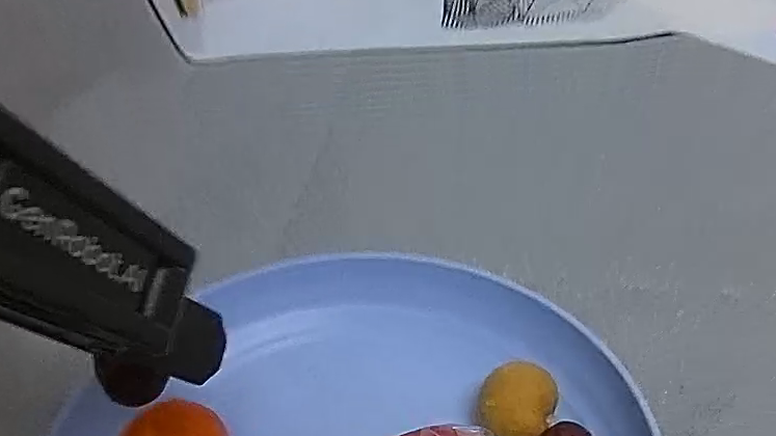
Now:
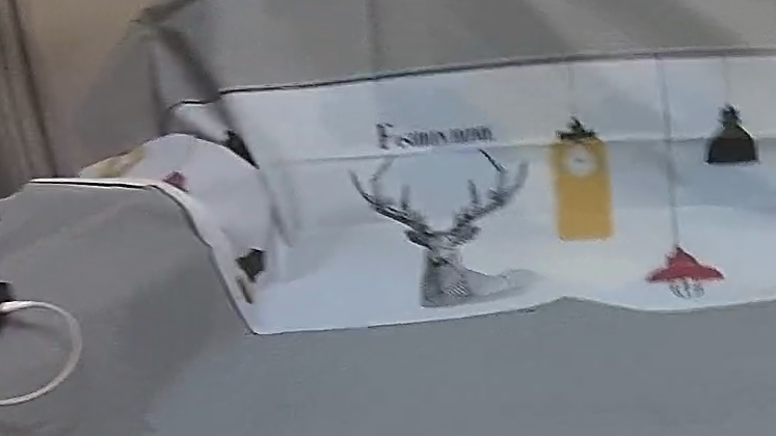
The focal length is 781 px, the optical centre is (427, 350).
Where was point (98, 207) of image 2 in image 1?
out of view
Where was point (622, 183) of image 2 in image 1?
out of view
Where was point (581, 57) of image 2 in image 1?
out of view
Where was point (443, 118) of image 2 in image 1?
out of view
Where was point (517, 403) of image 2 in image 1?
[593, 187]
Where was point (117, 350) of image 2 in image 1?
out of view
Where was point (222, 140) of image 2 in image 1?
out of view
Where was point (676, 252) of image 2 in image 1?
out of view
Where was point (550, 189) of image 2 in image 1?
out of view
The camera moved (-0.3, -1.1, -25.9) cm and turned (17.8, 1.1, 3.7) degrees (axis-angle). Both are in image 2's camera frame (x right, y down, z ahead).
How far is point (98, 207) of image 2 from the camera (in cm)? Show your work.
Same point in image 1: out of view, so can't triangulate
Depth ≈ 66.2 cm
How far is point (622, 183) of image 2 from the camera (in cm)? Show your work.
Same point in image 1: out of view, so can't triangulate
Depth ≈ 80.1 cm
